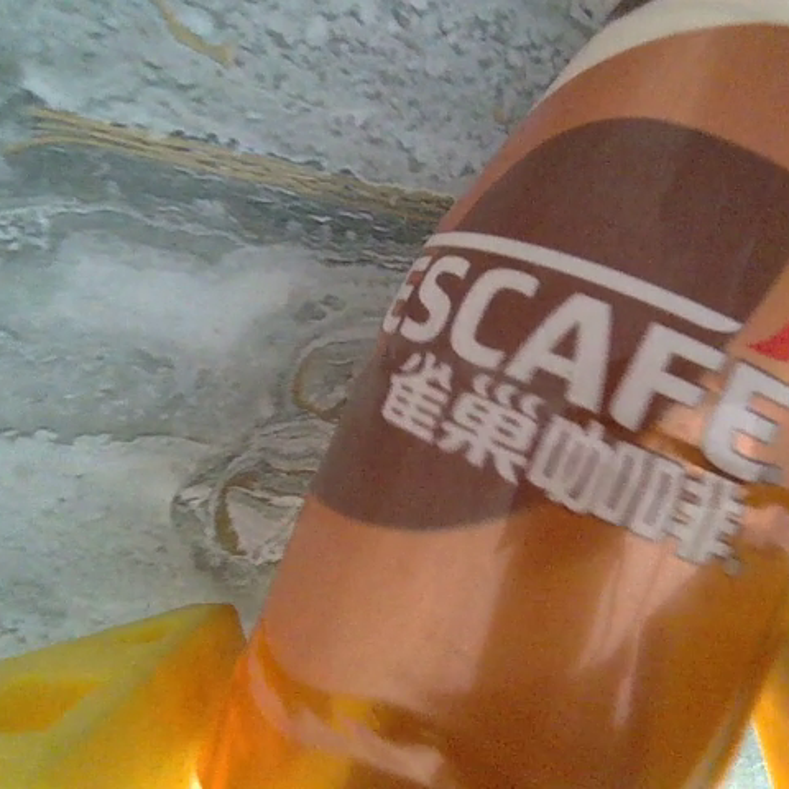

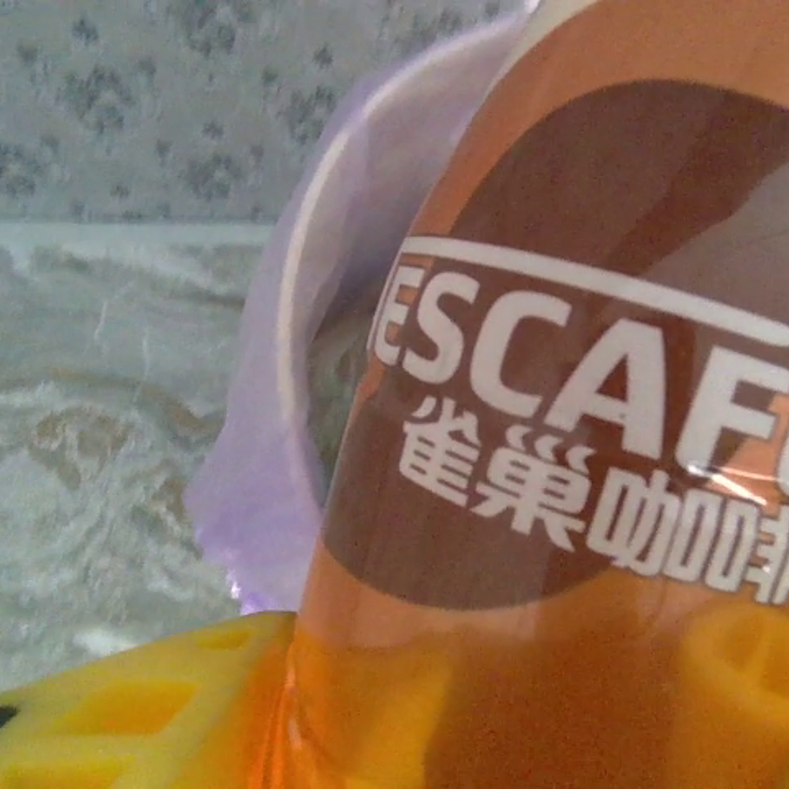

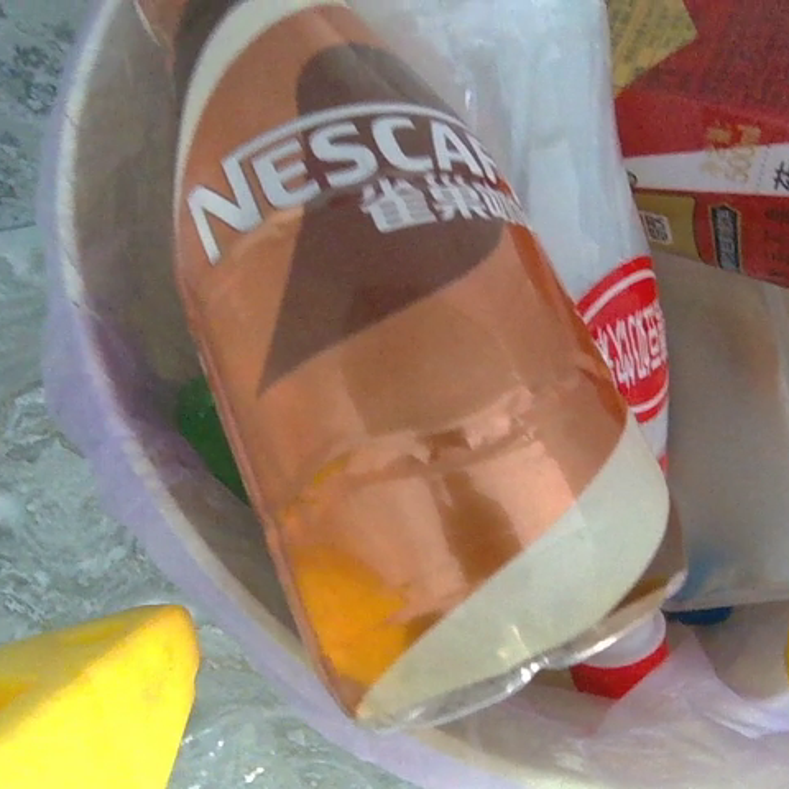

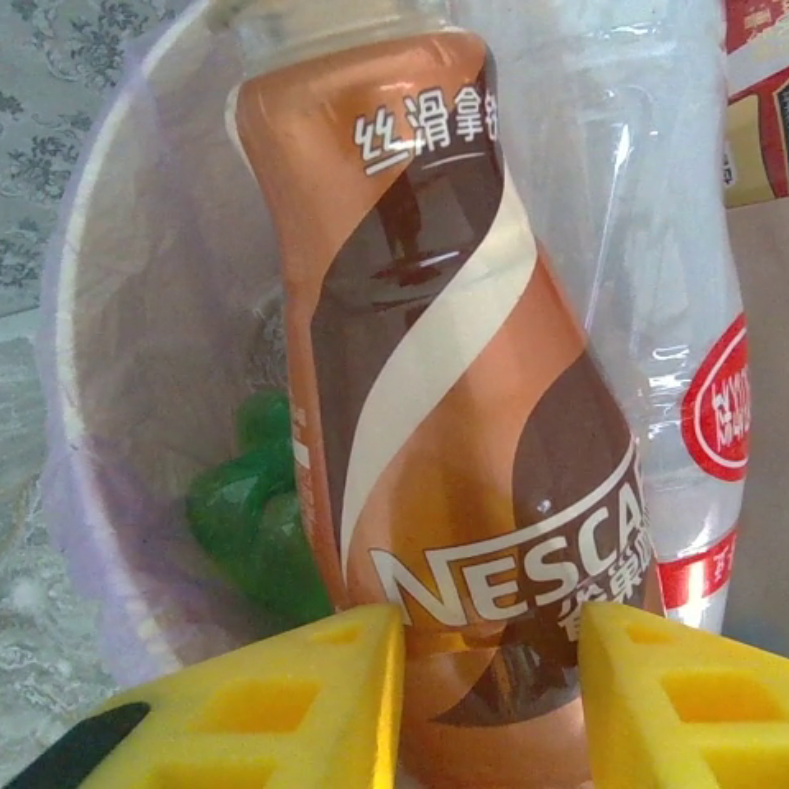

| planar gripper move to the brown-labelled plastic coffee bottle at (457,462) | left by 0.004 m, then up by 0.029 m |
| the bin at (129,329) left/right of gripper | left |
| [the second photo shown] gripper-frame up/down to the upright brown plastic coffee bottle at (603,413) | up by 0.044 m |
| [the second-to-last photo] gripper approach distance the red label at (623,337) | 0.062 m |
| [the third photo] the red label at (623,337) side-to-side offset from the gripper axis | right by 0.029 m |
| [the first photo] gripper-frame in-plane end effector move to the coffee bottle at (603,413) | right by 0.010 m, then up by 0.046 m |
